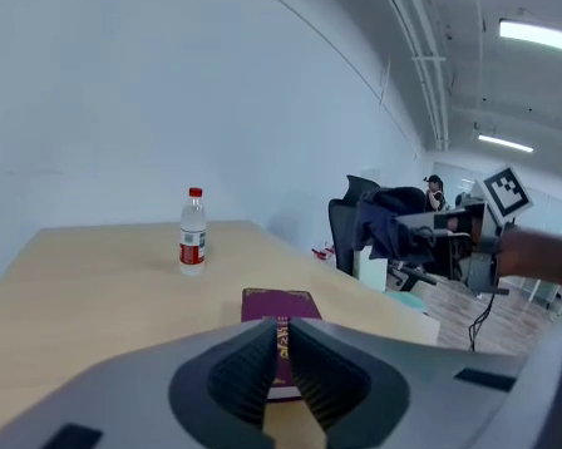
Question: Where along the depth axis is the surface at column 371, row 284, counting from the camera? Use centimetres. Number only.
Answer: 106.3

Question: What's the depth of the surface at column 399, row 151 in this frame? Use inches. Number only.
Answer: 99.7

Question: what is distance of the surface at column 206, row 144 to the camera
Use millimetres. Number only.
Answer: 847

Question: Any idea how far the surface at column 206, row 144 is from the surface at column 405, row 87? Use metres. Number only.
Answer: 3.143

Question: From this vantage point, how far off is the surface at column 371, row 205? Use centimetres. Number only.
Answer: 25.9

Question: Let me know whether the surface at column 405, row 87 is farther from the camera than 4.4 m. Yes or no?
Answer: No

